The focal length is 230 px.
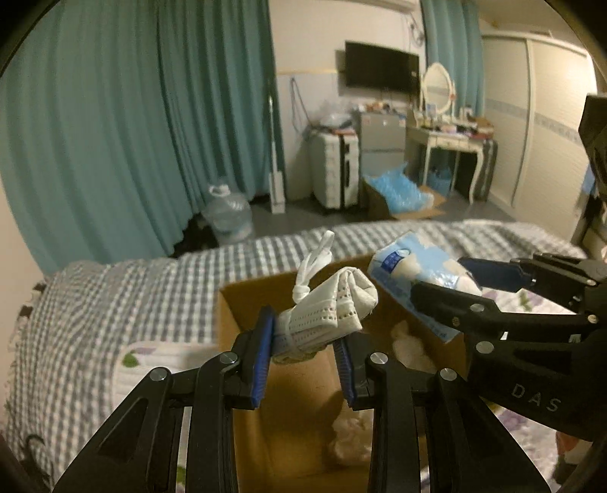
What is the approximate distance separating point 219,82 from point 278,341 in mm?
2074

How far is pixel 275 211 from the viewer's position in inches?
78.36

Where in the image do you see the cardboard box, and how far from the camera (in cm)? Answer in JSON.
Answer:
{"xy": [243, 303], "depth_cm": 19.8}

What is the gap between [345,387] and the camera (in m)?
0.073

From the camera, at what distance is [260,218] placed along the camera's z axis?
6.262 feet

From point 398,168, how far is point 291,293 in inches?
70.94

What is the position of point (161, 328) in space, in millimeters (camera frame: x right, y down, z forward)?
(-187, 98, 262)

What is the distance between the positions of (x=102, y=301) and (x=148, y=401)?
15.76 inches

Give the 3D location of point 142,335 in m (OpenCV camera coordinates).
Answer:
(-0.213, 0.108, 0.247)

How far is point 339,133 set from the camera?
145.7 centimetres

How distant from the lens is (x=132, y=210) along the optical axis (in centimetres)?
101.5

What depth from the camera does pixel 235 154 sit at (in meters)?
1.821

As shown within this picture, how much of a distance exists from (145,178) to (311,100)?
1.387 meters

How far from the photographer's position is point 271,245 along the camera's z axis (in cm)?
40.4

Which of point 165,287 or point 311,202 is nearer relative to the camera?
point 165,287

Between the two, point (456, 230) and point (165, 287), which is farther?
point (456, 230)

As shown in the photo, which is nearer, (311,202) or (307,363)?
(307,363)

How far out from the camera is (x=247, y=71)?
142.0 cm
